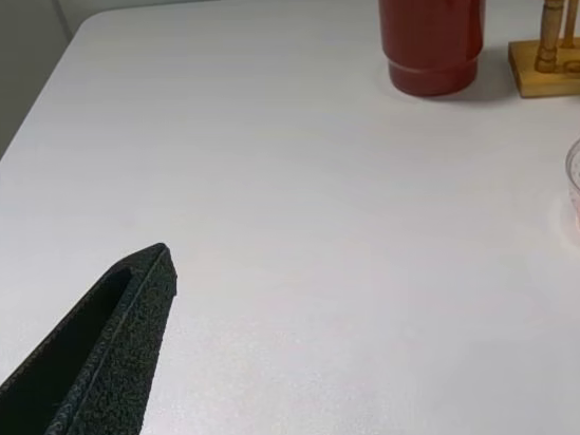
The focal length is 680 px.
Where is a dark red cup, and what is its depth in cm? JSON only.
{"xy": [431, 15], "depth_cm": 47.0}
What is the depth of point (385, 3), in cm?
48.7
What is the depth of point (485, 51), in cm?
55.5
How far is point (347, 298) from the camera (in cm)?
38.0
